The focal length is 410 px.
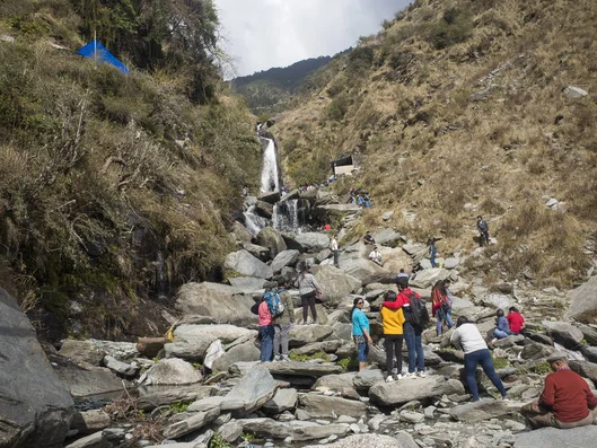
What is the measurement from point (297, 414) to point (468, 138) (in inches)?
974

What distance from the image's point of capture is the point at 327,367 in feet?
26.3

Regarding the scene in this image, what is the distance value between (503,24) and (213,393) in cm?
4091

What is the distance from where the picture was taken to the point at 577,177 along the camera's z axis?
1941 centimetres

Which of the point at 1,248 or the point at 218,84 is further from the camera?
the point at 218,84

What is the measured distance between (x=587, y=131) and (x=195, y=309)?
21.7 m

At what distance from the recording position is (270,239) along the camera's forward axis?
73.6 ft

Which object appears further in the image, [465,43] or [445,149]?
[465,43]

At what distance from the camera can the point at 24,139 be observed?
10.5 meters

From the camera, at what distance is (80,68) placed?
16086 millimetres

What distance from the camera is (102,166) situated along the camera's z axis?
39.8 ft

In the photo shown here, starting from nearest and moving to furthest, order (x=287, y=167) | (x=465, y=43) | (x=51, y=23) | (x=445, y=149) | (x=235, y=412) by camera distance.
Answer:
(x=235, y=412)
(x=51, y=23)
(x=445, y=149)
(x=465, y=43)
(x=287, y=167)

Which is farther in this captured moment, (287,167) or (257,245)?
(287,167)

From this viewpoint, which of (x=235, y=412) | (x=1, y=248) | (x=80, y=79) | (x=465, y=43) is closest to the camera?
(x=235, y=412)

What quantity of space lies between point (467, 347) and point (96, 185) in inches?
372

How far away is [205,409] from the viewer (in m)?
5.90

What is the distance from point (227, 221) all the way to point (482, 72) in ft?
82.2

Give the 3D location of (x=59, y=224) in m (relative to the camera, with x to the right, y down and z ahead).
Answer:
(-5.34, 0.00, 9.43)

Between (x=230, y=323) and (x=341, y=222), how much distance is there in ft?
50.6

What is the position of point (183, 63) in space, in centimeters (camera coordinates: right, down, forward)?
(-683, -954, 2487)

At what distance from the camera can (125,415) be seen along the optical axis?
19.9 feet

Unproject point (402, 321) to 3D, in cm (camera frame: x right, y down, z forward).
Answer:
(192, 179, 757)

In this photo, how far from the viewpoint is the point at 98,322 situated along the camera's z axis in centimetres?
991
